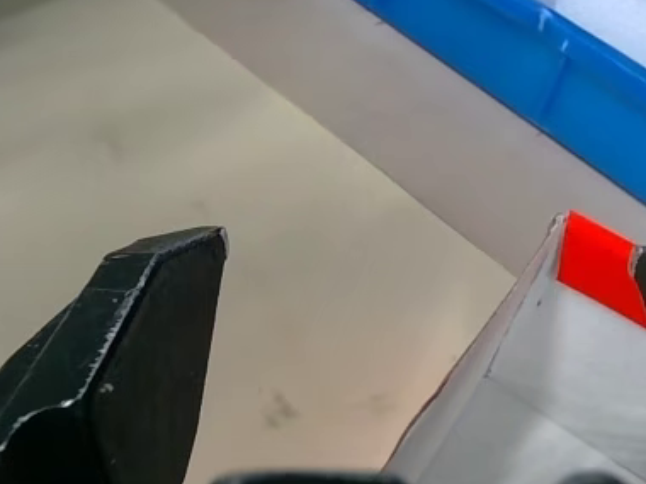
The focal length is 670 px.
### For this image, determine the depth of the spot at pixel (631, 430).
Maybe 8.4 inches.

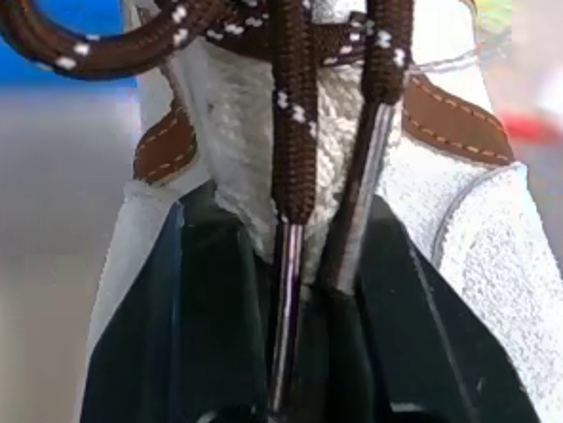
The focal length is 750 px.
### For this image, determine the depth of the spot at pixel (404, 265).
Maybe 2.9 inches.

